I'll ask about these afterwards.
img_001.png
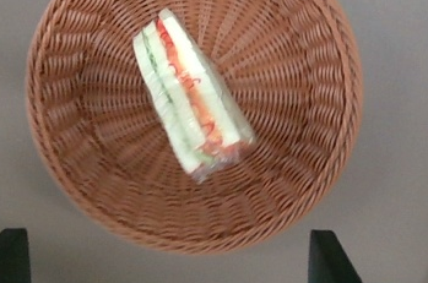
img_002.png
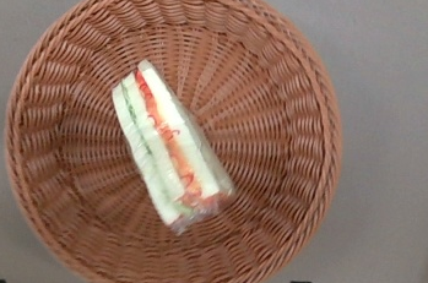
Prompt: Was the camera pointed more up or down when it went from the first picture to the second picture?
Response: up

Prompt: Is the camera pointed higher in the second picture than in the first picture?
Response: yes

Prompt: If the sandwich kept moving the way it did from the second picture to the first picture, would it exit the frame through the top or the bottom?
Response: the top

